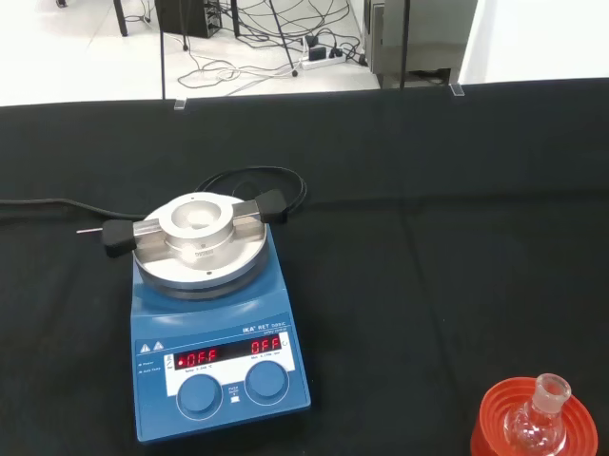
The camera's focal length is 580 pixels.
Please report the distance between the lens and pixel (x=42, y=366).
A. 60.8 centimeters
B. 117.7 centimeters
A. 60.8 centimeters
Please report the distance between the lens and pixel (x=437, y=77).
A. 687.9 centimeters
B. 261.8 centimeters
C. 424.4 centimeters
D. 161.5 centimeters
B. 261.8 centimeters
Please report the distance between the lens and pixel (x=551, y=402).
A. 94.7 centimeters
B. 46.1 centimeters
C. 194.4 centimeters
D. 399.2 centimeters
B. 46.1 centimeters
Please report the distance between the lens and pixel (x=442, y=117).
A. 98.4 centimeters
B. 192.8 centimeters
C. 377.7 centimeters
A. 98.4 centimeters
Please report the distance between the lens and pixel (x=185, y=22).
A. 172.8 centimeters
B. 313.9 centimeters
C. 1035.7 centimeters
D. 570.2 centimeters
B. 313.9 centimeters
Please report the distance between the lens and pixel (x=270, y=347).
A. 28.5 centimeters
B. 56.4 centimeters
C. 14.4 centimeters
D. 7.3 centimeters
B. 56.4 centimeters
